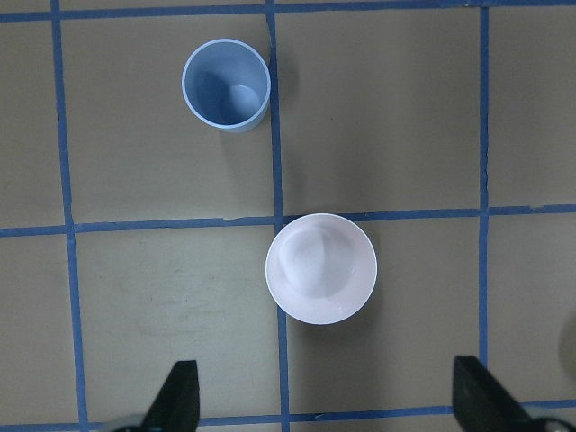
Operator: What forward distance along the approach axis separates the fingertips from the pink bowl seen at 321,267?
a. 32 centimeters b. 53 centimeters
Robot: a
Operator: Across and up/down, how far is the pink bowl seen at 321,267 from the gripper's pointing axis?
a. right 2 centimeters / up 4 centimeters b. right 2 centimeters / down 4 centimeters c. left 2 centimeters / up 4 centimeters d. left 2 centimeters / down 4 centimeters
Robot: b
